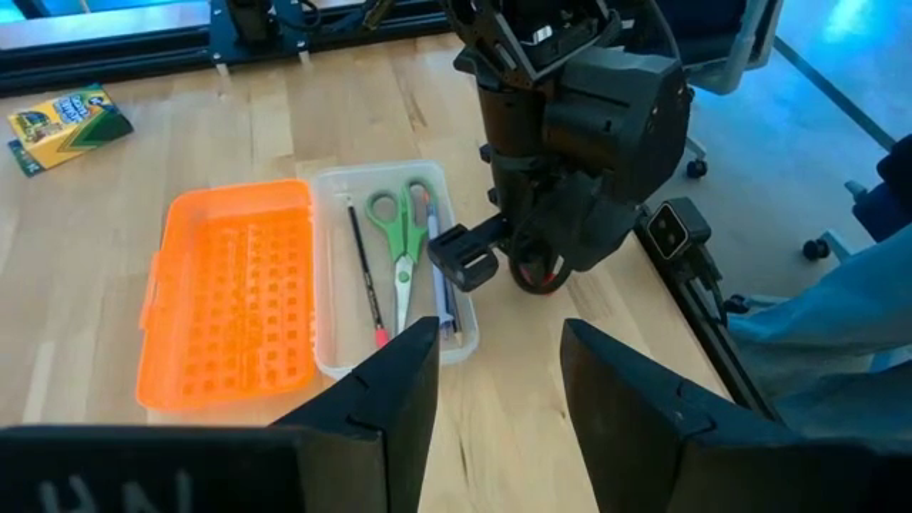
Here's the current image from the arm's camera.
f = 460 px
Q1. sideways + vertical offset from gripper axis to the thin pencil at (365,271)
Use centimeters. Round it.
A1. 10 to the left; 10 down

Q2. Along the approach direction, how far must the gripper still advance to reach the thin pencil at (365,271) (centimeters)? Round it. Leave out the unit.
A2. 31

